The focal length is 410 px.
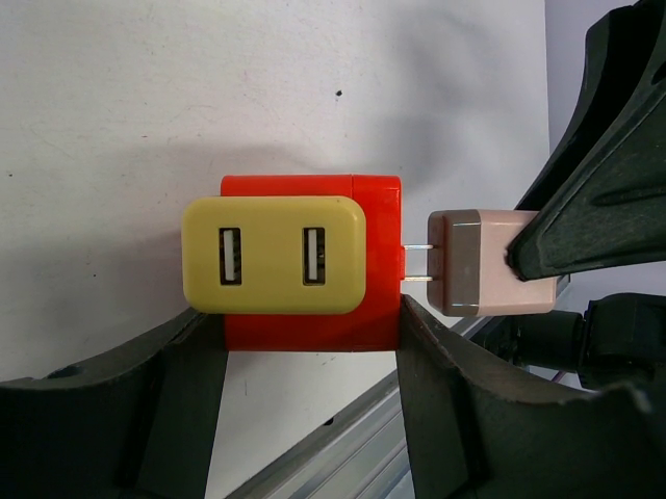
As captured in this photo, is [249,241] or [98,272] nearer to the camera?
[249,241]

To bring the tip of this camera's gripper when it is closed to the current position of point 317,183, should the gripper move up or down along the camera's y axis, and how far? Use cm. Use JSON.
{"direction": "up", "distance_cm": 3.9}

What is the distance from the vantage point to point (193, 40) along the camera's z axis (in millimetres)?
163

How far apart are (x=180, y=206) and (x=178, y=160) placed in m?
0.018

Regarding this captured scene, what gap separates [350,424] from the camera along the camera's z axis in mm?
245

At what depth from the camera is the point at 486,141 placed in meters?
0.398

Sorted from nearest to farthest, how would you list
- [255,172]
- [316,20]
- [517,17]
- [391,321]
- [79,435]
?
[79,435] → [391,321] → [255,172] → [316,20] → [517,17]

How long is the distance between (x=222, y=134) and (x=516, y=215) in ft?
0.409

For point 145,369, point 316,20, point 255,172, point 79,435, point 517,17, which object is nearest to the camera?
point 79,435

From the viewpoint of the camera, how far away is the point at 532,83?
1.660 feet

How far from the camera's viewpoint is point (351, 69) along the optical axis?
23.9cm

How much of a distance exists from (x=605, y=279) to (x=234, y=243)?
71.9cm

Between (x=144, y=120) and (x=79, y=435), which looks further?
(x=144, y=120)

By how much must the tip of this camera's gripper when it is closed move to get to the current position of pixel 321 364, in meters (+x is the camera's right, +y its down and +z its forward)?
(0.000, 0.045, 0.077)

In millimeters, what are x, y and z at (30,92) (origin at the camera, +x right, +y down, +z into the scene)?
(-92, -49, 123)

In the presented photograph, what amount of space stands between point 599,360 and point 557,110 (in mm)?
424

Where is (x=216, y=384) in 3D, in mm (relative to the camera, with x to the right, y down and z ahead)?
(-35, 41, 126)

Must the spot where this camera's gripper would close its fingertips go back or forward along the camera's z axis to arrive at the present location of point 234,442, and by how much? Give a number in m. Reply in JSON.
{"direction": "forward", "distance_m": 0.034}

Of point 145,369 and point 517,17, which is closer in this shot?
point 145,369

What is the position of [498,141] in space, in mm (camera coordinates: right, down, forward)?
(174, -115, 422)

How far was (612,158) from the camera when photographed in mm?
143

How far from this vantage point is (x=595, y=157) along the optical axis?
0.143 metres

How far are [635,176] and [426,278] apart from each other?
0.268 ft

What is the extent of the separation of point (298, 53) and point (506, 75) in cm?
32.0

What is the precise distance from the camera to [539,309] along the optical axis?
15.6 cm

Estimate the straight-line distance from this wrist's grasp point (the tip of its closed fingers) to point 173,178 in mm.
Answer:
73

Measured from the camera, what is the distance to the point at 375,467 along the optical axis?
26.4 centimetres
